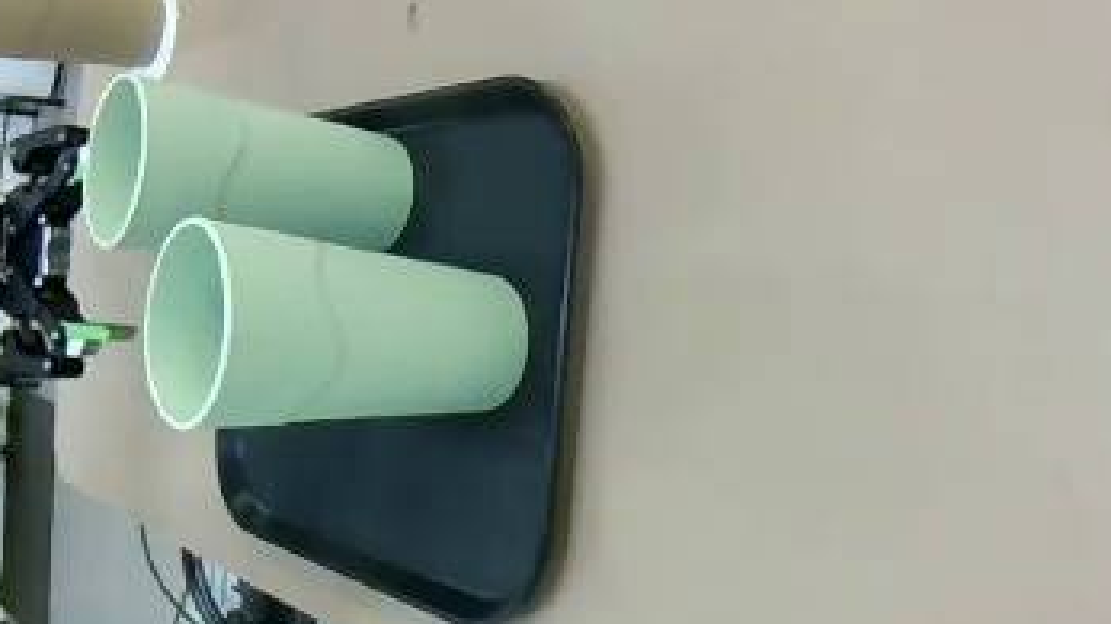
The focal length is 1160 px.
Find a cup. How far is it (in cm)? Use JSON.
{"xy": [273, 328], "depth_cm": 44.2}
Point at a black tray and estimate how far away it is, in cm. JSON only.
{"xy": [430, 510], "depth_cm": 59.8}
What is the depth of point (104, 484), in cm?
98.6
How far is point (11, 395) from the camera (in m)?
4.12
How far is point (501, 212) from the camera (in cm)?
55.5
